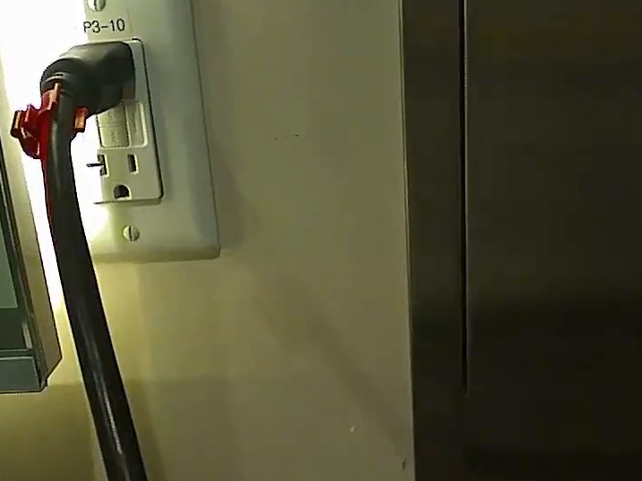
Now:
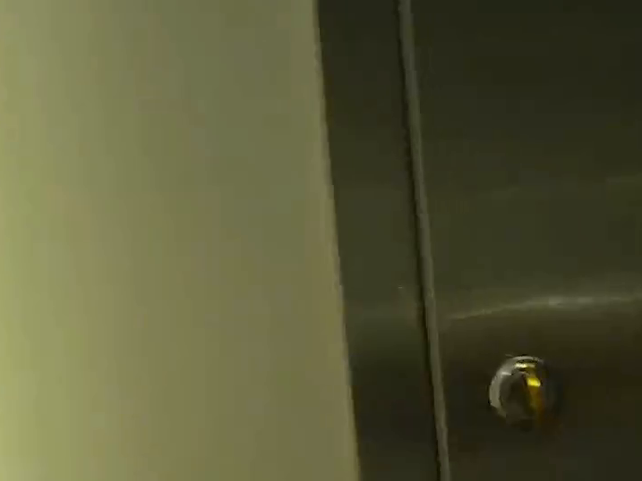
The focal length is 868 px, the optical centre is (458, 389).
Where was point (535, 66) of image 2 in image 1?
out of view
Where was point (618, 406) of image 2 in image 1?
out of view
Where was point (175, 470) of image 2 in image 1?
out of view
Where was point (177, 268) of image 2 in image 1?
out of view
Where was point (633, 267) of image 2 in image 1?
out of view
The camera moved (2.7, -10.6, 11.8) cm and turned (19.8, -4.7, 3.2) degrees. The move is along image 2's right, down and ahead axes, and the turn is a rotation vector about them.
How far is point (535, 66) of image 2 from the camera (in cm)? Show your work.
Match in image 1: out of view, so can't triangulate
Depth by eye ≈ 24.5 cm
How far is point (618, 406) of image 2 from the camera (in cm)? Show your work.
Match in image 1: out of view, so can't triangulate
Depth by eye ≈ 25.7 cm
